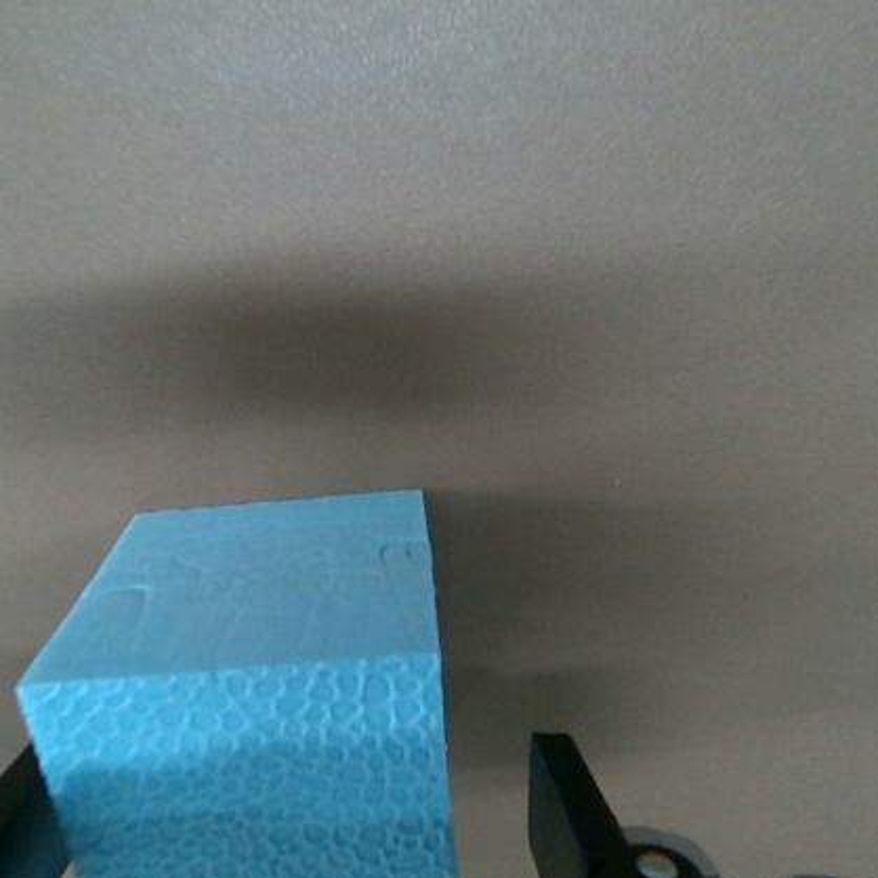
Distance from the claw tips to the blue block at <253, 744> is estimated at 5.9 centimeters.
